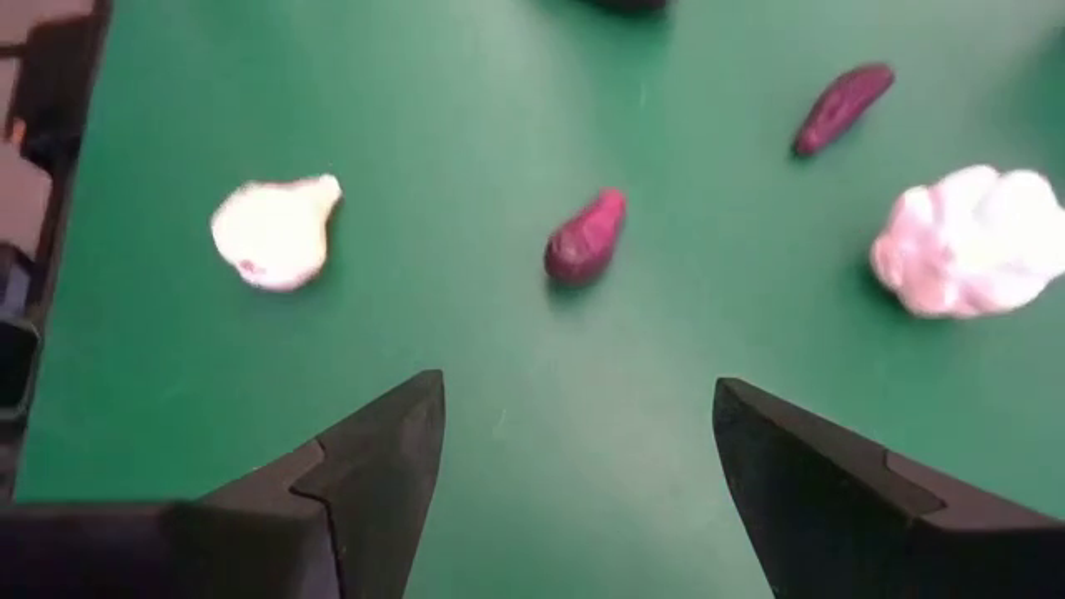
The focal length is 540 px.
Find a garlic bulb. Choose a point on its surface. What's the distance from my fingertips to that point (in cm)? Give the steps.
Where the fingertips would meet: pixel (587, 394), depth ≈ 10.9 cm
Garlic bulb: pixel (268, 222), depth ≈ 22.3 cm
Ahead = object depth − fingertip depth = 22.3 − 10.9 = 11.4 cm
Right of the fingertips ≈ -12.1 cm
Down from the fingertips ≈ -5.2 cm
Total distance = √(ahead² + right² + down²) = √(11.4² + (-12.1)² + (-5.2)²) = 17.4 cm
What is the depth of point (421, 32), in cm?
32.1
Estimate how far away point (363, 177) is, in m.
0.277
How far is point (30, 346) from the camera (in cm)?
23.7
